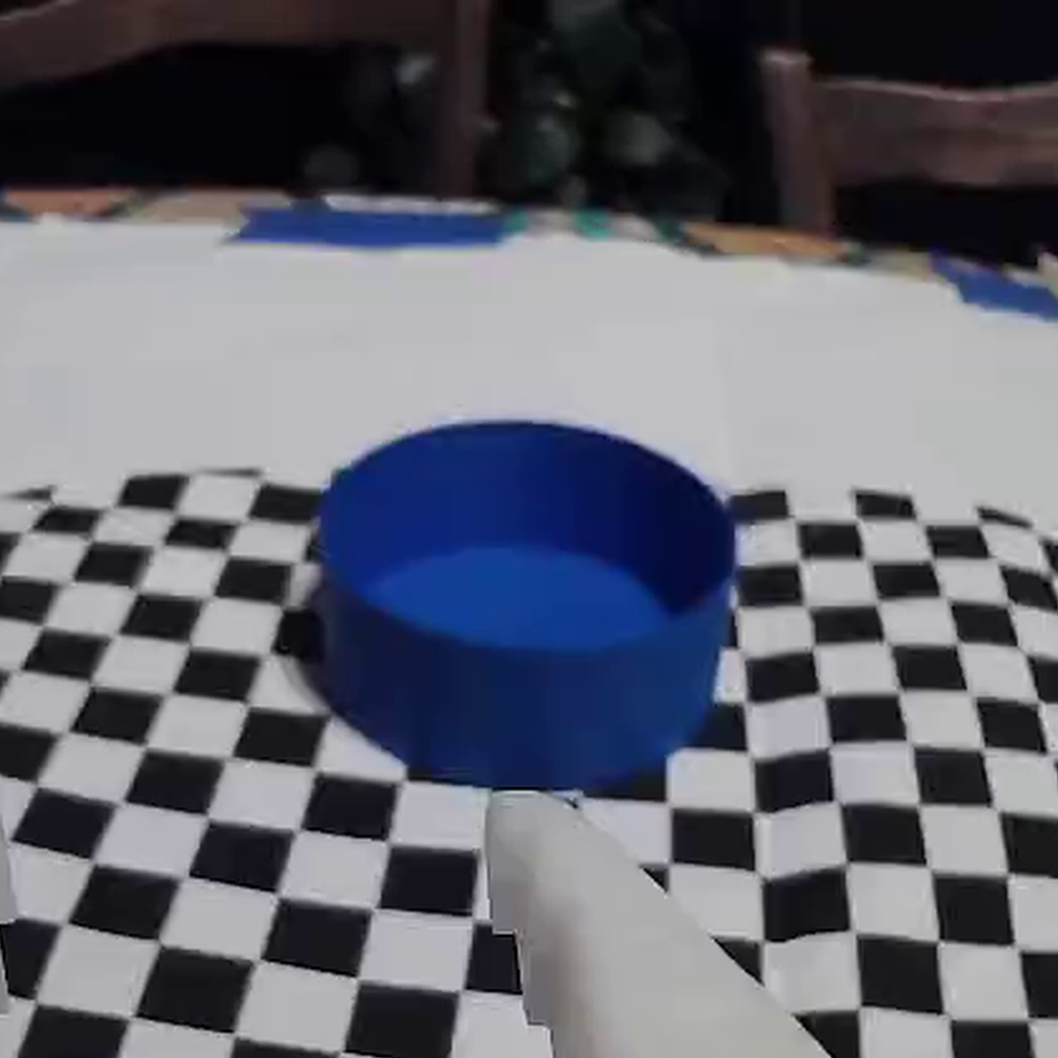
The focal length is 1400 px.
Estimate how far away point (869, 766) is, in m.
0.304
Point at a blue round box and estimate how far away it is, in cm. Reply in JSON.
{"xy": [526, 604], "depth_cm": 36.8}
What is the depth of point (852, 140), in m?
0.622
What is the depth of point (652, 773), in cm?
31.3
